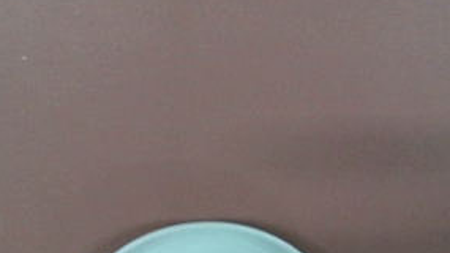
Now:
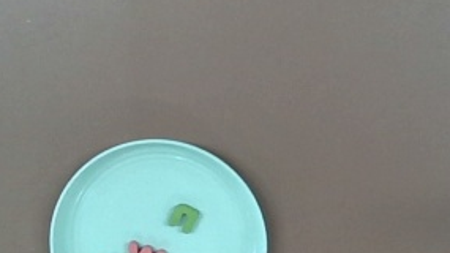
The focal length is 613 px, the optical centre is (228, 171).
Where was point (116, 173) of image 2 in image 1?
out of view
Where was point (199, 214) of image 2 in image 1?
out of view
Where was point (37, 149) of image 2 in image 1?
[37, 231]
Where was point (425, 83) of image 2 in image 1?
out of view
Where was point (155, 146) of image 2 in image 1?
[203, 228]
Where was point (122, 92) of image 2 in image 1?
[154, 154]
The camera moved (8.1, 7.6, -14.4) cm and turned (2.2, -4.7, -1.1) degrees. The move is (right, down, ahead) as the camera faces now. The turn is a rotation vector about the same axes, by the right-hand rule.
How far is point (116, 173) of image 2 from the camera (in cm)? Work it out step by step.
In image 1: out of view, so can't triangulate
Depth by eye ≈ 56.3 cm
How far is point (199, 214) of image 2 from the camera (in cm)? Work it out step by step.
In image 1: out of view, so can't triangulate
Depth by eye ≈ 57.0 cm
